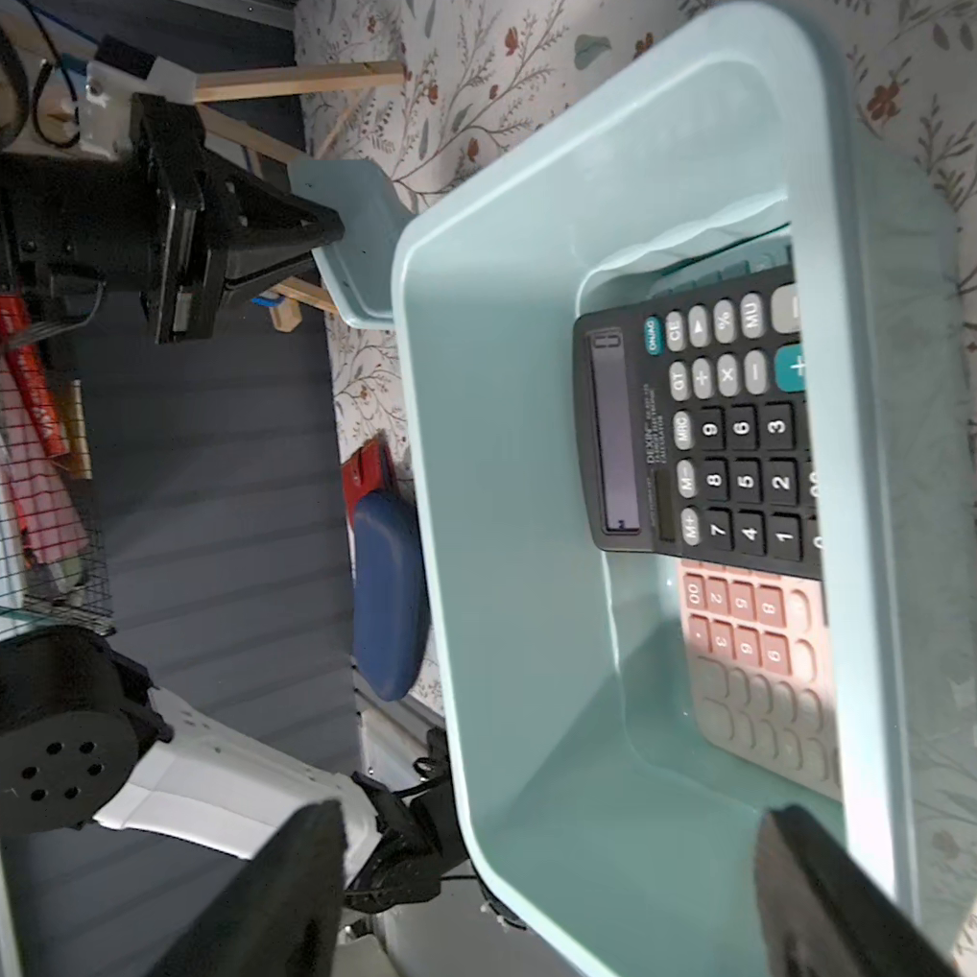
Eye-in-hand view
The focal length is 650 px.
Relative to my fingers, the calculator at pixel <696, 461> is on my right.
The distance from the camera to the calculator at pixel <696, 461> is 30.2 cm.
